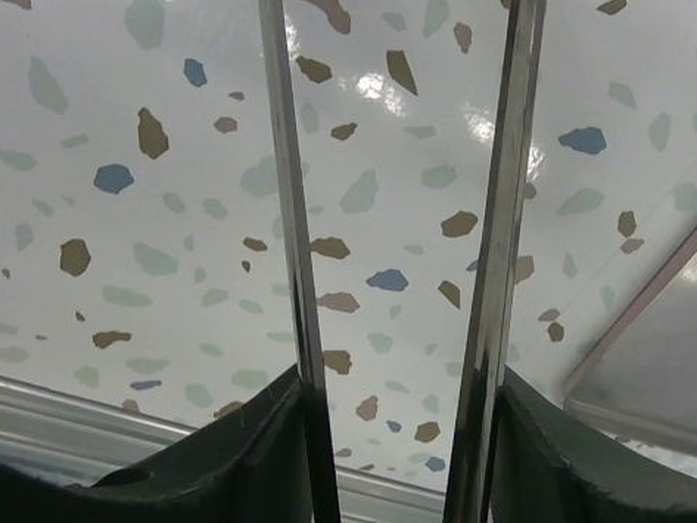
Q1. Guess how far point x=232, y=62 is from the lens.
A: 37.8cm B: 21.2cm
A1. B: 21.2cm

Q2. Which is further off, point x=531, y=62 or point x=423, y=329?
A: point x=531, y=62 B: point x=423, y=329
A2. B: point x=423, y=329

Q3. Identify whichever of point x=338, y=413 and point x=316, y=183 lies farther from the camera.
A: point x=316, y=183 B: point x=338, y=413
A3. B: point x=338, y=413

Q4. Which has the larger depth value, point x=181, y=13 or point x=364, y=377?
A: point x=364, y=377 B: point x=181, y=13
A4. A: point x=364, y=377

Q5. From point x=531, y=62, how far is point x=338, y=413?
A: 44.7cm B: 20.5cm C: 97.4cm
A5. B: 20.5cm

